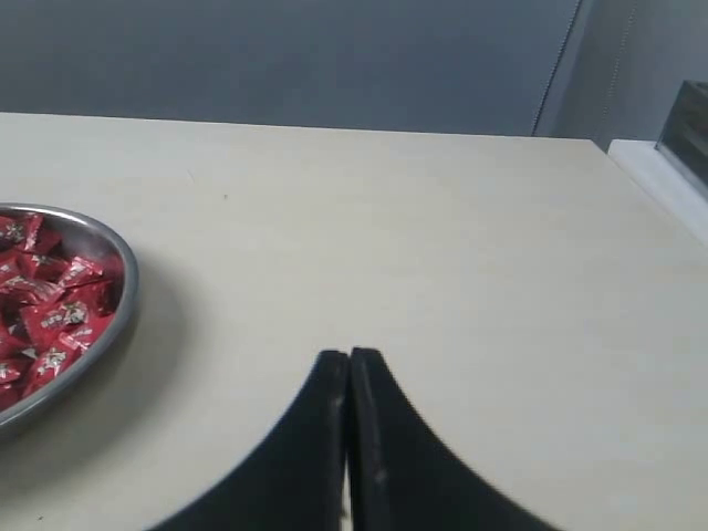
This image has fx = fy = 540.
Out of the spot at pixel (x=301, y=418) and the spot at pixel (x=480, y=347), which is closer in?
the spot at pixel (x=301, y=418)
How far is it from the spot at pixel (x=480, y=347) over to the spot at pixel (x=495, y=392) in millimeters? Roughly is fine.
38 mm
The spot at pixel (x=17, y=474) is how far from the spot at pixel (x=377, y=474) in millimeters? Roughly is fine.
288 mm
